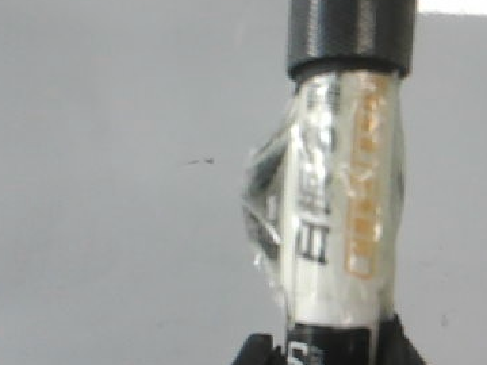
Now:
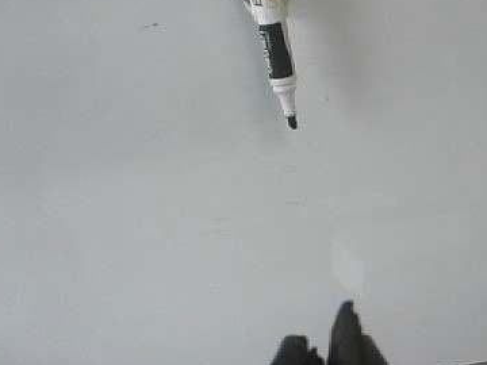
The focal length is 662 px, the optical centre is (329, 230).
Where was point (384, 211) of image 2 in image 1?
out of view
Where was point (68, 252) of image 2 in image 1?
out of view
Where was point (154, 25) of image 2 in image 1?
[208, 165]
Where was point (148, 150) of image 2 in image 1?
[146, 345]
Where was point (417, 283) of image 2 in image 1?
out of view
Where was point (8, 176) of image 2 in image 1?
out of view
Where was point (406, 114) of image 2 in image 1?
out of view
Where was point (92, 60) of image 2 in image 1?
[99, 197]
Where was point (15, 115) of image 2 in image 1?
out of view
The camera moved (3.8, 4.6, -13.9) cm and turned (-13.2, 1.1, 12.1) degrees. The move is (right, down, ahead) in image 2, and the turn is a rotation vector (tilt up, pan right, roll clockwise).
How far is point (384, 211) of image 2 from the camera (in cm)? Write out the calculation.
Same point in image 1: out of view, so can't triangulate
Estimated depth ~ 43.0 cm
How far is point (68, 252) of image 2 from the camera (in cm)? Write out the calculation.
Same point in image 1: out of view, so can't triangulate
Estimated depth ~ 41.2 cm
